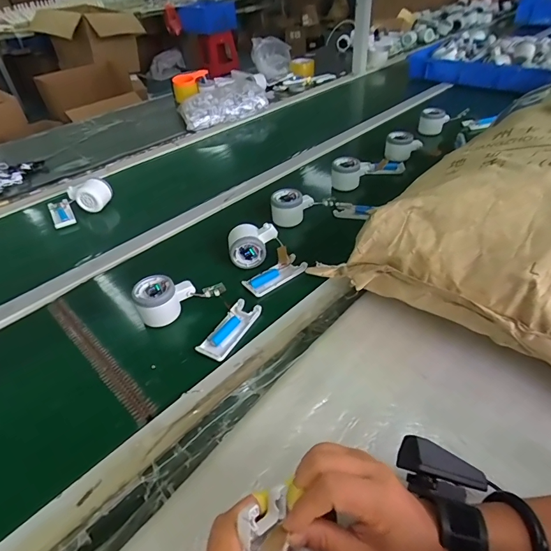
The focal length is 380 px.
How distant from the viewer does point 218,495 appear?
0.365 m

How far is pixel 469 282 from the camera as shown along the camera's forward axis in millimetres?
387

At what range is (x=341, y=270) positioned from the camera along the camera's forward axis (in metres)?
0.465

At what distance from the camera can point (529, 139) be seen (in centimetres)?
46.0

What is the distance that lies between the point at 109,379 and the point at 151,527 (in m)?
0.191

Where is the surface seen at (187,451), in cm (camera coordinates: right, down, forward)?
(-9.3, 18.6, 40.4)

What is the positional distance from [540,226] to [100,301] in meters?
0.584

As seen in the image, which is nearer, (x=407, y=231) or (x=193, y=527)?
(x=193, y=527)

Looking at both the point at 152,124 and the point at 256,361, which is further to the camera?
the point at 152,124

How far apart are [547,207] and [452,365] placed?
0.630ft

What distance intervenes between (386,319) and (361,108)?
131.0cm

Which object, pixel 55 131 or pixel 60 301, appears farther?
pixel 55 131

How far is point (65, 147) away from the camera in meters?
1.100

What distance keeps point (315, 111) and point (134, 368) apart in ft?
4.379

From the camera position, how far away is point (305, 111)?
60.35 inches

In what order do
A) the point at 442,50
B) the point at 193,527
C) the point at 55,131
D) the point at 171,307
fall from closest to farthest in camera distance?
the point at 193,527, the point at 171,307, the point at 55,131, the point at 442,50

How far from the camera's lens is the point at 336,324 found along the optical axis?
0.501m

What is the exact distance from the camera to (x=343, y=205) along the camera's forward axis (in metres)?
0.745

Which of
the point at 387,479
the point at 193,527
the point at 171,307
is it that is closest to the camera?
the point at 387,479

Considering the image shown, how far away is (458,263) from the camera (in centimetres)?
38.7

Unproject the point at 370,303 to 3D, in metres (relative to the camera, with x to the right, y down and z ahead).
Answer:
(0.126, 0.038, 0.505)

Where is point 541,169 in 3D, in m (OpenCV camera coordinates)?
(0.275, -0.110, 0.395)

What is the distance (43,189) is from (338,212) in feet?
2.308
